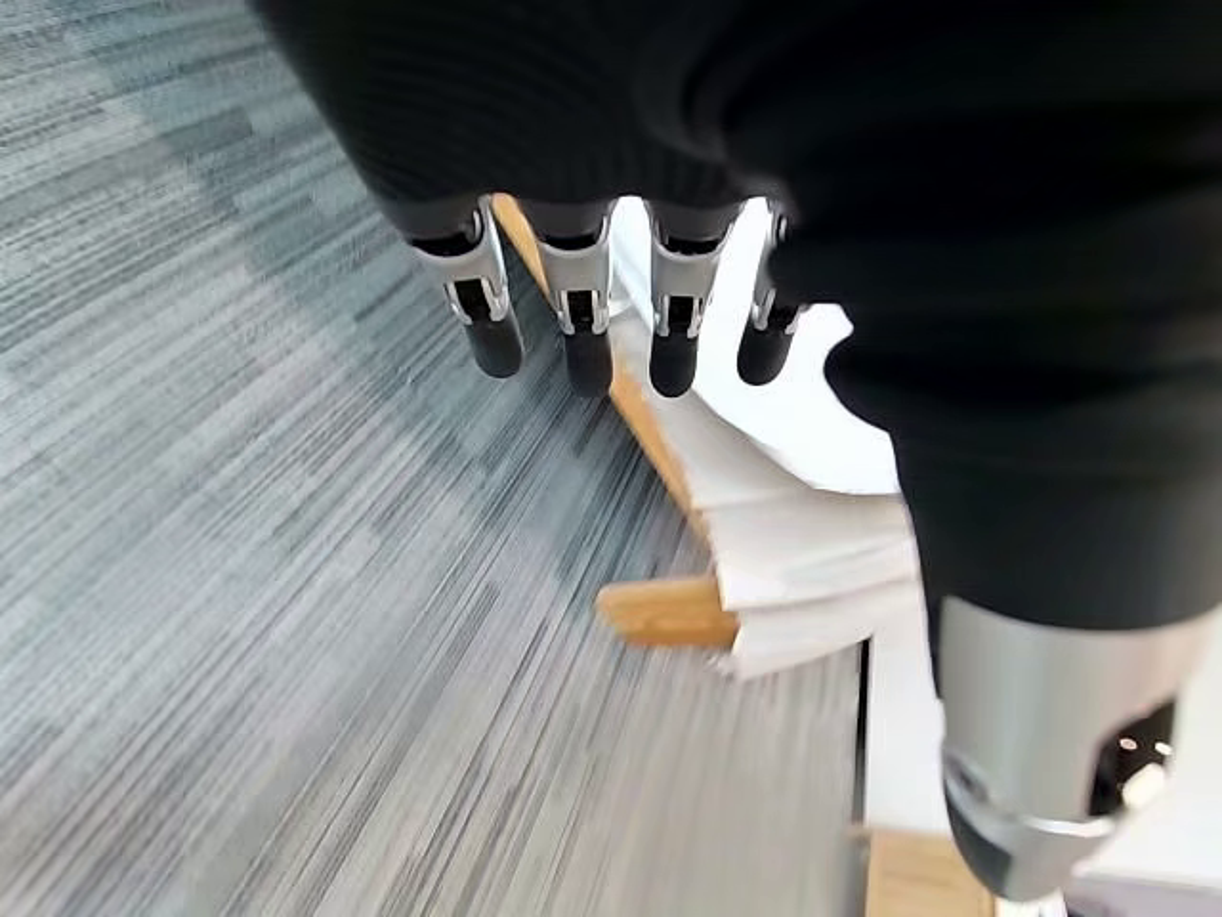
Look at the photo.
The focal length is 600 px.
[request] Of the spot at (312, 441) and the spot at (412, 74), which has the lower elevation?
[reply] The spot at (312, 441)
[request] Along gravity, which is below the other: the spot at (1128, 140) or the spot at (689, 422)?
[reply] The spot at (689, 422)
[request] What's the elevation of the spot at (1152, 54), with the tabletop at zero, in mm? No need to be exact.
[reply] 582 mm
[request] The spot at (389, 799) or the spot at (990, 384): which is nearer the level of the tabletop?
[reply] The spot at (389, 799)
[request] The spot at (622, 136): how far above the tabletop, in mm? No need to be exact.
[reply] 539 mm
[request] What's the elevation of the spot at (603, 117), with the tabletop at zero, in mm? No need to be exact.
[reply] 539 mm
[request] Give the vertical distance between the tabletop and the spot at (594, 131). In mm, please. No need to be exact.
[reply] 536 mm
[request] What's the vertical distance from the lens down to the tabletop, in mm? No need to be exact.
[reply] 577 mm
